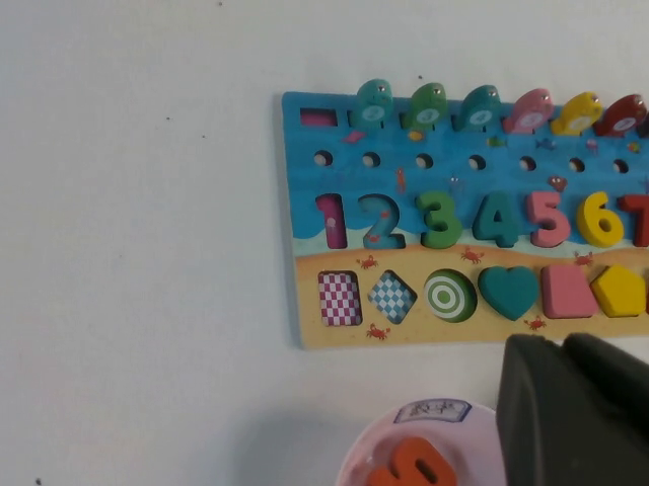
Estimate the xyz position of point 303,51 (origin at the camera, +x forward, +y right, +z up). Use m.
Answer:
(0.448, -0.016, 0.143)

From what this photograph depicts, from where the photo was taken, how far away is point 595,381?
0.095 m

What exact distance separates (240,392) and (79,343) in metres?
0.089

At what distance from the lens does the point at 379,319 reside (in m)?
0.365

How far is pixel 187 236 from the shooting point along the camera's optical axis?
36.7cm

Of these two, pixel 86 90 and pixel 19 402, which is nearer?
pixel 19 402

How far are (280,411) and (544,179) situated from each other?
0.245 m

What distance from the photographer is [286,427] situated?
1.087ft

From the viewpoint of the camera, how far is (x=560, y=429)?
77 mm

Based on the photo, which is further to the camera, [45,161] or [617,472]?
[45,161]

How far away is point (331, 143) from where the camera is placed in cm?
41.2

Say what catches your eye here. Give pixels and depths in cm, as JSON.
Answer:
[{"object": "board", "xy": [304, 218], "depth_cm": 38.3}, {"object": "pink bowl", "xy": [407, 451], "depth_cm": 32.1}]

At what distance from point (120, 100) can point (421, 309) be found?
23.2cm

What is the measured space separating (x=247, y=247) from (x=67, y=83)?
159 millimetres

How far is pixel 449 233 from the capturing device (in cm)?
39.2

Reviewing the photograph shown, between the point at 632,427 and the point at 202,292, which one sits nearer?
the point at 632,427

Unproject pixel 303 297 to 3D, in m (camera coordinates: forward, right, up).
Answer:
(0.361, -0.013, -0.028)

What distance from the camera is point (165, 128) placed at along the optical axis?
39.6 centimetres
